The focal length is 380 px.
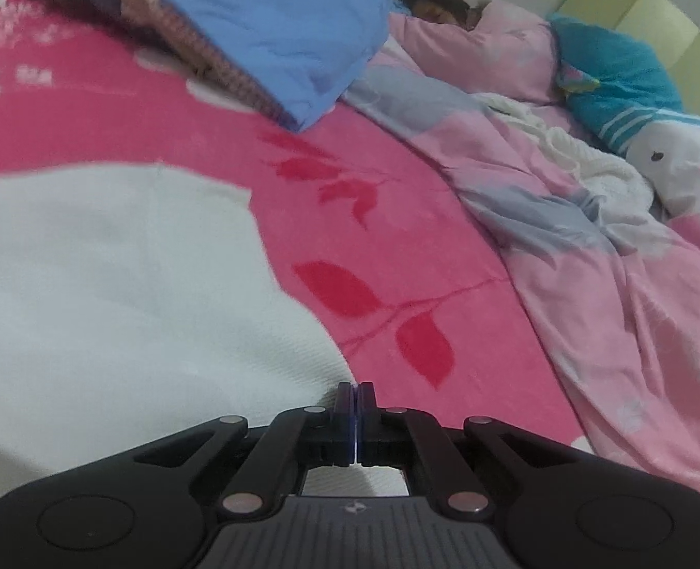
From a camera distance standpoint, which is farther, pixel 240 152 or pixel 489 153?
pixel 489 153

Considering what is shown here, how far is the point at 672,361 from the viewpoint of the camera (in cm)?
28.2

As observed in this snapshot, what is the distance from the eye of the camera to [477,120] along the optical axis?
0.459 m

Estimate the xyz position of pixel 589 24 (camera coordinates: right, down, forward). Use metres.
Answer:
(0.451, -0.505, 0.508)

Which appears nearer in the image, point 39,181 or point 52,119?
point 39,181

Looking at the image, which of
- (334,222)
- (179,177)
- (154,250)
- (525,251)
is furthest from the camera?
(525,251)

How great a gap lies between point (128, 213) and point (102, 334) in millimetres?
63

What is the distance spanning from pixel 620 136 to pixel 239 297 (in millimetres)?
666

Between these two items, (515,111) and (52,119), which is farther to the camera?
(515,111)

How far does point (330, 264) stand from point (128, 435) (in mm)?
162

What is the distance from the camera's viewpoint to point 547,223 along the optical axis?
365 mm

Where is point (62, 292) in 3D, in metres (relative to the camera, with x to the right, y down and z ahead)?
(-0.111, 0.002, 0.120)

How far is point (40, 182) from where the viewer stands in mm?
133

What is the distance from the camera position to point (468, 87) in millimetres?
612

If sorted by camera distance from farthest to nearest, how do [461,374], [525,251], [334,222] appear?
[525,251] → [334,222] → [461,374]

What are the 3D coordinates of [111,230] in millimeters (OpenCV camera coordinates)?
(-104, -24, 146)

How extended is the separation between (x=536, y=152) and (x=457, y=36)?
11.69 inches

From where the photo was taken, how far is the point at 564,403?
264mm

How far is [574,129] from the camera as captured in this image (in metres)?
0.605

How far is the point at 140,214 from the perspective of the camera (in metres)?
0.157

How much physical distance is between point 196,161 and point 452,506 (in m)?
0.254

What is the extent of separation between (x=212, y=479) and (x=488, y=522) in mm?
52

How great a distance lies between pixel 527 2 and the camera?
1.363 metres
